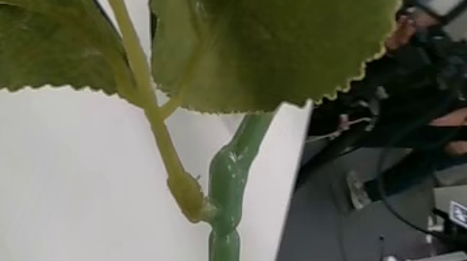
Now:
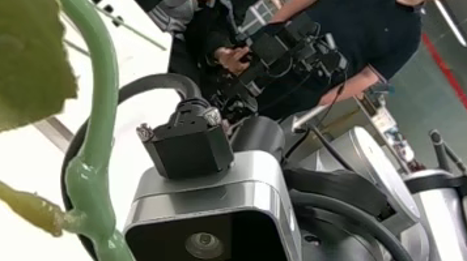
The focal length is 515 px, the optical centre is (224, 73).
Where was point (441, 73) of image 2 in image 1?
out of view
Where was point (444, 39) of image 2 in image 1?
out of view
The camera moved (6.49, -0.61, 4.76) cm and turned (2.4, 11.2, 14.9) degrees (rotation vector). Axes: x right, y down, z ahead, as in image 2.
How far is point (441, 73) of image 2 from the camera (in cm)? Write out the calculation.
Same point in image 1: out of view, so can't triangulate
Estimated depth ≈ 515.2 cm
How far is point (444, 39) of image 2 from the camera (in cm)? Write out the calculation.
Same point in image 1: out of view, so can't triangulate
Estimated depth ≈ 508.0 cm
